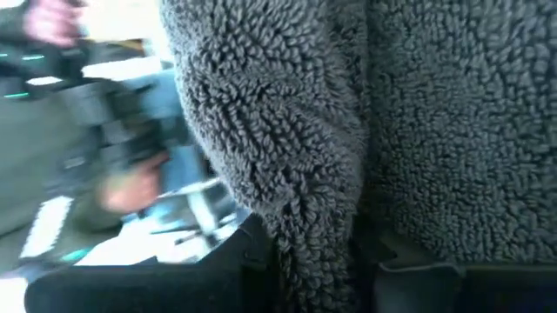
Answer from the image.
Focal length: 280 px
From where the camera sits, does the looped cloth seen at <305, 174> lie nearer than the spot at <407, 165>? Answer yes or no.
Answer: yes
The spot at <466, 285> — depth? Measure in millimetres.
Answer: About 35mm.
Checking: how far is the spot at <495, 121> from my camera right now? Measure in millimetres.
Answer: Maybe 89mm.
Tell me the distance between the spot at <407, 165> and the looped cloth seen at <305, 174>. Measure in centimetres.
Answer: It's about 5.1cm.
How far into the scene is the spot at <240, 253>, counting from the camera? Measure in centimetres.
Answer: Close to 6.0cm.
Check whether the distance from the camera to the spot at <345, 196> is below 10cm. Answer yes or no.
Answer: yes
